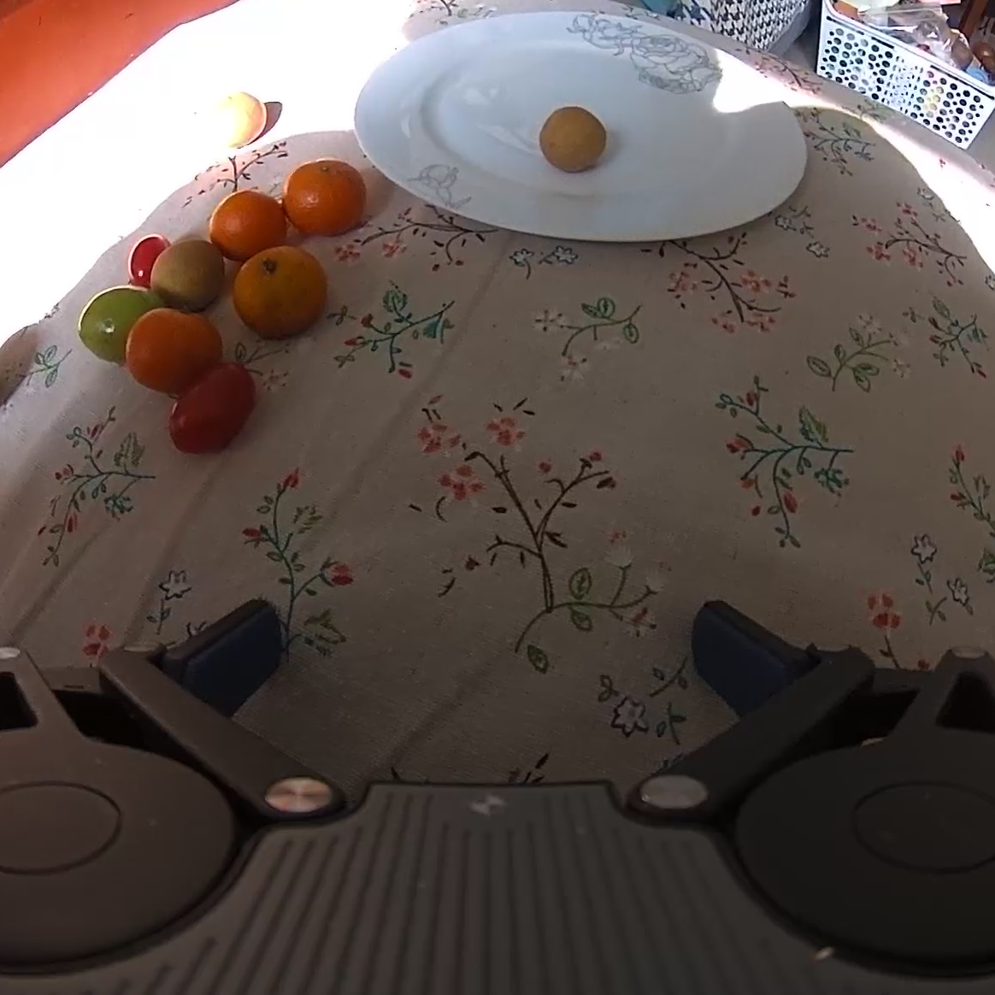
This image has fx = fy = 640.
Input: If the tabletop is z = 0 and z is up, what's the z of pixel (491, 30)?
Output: 1.9 centimeters
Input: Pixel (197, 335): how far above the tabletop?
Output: 2.0 centimeters
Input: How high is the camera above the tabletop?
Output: 15.4 centimeters
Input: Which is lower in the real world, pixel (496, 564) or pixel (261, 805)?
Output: pixel (496, 564)
